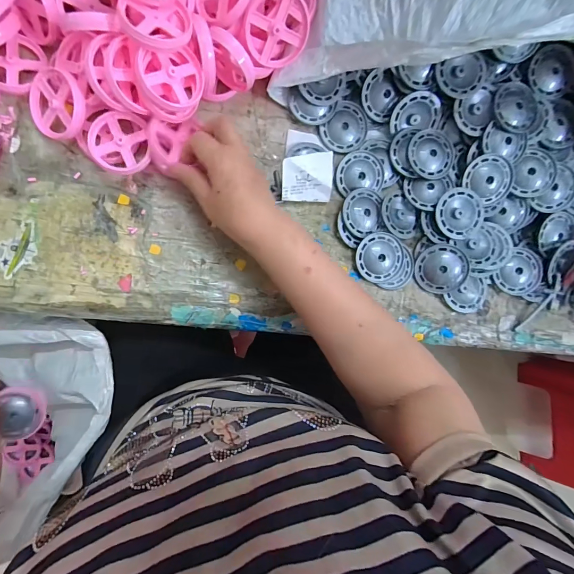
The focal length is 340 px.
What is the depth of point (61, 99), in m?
0.34
